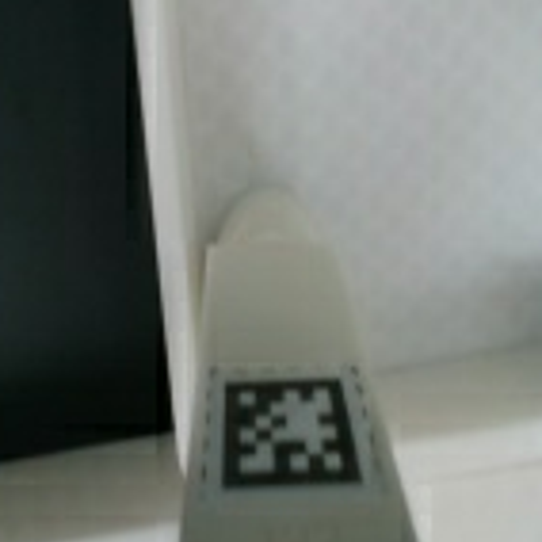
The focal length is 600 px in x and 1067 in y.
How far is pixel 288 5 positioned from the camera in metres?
0.162

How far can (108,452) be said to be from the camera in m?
0.182

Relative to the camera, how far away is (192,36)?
162mm

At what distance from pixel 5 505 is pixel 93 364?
1.32 inches

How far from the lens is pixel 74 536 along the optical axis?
16.1cm

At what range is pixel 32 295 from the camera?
0.573 ft

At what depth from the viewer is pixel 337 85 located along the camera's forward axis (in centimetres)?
16.6

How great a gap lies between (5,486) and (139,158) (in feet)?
0.228

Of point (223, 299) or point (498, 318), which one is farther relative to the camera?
point (498, 318)

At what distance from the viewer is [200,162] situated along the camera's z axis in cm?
16.8

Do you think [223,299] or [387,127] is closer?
[223,299]

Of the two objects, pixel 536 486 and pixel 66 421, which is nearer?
pixel 536 486

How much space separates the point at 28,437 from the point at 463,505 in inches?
5.05

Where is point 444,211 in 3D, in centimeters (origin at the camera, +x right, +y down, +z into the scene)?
(4.9, -0.9, 17.3)

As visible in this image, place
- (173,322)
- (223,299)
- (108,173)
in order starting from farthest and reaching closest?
1. (108,173)
2. (173,322)
3. (223,299)

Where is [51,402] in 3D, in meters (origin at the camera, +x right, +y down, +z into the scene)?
(-0.067, 0.023, 0.181)

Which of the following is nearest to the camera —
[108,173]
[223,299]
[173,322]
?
[223,299]

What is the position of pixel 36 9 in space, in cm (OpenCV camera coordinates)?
(-6.2, -3.9, 16.1)

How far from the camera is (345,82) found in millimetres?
166

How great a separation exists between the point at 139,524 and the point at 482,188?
0.109 meters

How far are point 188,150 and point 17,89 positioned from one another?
0.047 meters

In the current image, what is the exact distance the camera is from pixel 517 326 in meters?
0.181
